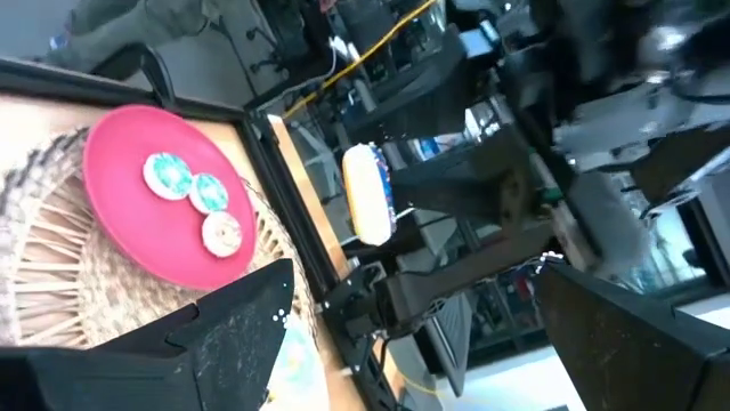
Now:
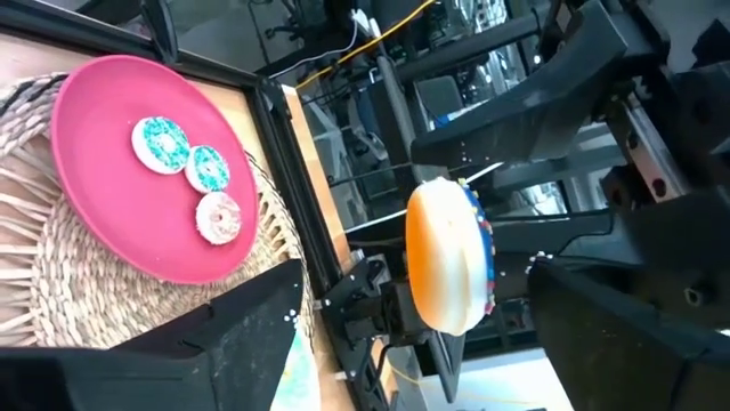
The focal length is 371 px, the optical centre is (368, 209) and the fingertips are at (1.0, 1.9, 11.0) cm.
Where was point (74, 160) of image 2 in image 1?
[101, 193]
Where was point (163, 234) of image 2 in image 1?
[175, 248]
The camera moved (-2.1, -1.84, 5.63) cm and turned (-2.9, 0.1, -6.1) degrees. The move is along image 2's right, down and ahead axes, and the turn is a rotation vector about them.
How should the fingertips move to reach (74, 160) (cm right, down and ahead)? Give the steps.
Same point in image 1: (101, 193)
Lens distortion: small
With the camera's turn undone = (101, 193) rotated by (2.9, -0.1, 6.1) degrees = (103, 146)
Parallax in x = 103 − 74 = 29 px
Pixels from centre = 103 − 368 = -265 px
Depth = (focal length × move right − pixels from centre × move ahead) ÷ parallax = (371 × (-2.1) − (-265) × 5.63) ÷ 29 = (-779.1 − (-1491.95)) ÷ 29 = 712.85 ÷ 29 = 24.6 cm
Right of the camera ≈ -19.8 cm
Down from the camera ≈ -3.3 cm
From the fingertips = (right, down, depth) − fingertips = (-19.8, -3.3, 24.6) − (1.0, 1.9, 11.0) = (-20.8, -5.2, 13.6) cm
Between the fingers? no
